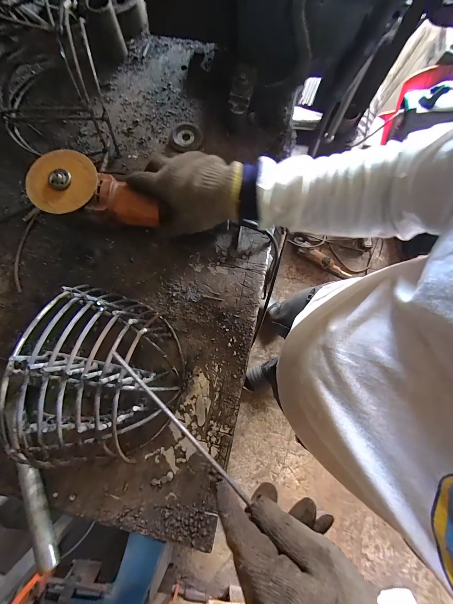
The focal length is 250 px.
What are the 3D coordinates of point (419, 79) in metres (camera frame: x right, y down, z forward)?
(0.759, -0.876, 0.991)

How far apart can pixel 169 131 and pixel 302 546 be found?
1.932 ft

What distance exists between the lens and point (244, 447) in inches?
47.14

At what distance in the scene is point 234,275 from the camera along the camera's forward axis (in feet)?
1.367

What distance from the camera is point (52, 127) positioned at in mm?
451

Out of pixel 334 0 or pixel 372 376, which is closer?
pixel 372 376

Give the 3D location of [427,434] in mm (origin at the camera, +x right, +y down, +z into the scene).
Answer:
(155, 102, 199)

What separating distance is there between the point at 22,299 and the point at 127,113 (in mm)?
381

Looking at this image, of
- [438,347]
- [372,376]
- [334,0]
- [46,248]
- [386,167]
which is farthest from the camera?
[46,248]

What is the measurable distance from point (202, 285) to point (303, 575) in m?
0.335

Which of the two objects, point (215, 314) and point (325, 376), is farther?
point (215, 314)

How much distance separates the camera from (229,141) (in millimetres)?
462

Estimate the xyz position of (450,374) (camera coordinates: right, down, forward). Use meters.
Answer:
(0.164, 0.053, 0.189)

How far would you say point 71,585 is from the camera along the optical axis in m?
0.782

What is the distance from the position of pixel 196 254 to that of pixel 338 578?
15.30 inches

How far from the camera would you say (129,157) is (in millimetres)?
455

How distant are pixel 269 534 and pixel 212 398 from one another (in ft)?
0.592

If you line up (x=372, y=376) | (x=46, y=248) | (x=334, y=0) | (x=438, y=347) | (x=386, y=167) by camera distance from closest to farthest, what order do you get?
(x=438, y=347) < (x=372, y=376) < (x=386, y=167) < (x=334, y=0) < (x=46, y=248)

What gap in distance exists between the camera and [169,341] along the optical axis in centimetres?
39.5

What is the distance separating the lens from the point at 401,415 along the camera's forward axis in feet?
0.718

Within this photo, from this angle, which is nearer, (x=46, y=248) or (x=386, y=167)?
(x=386, y=167)

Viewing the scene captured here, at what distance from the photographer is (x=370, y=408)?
9.36 inches

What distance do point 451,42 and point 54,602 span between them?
7.699 feet
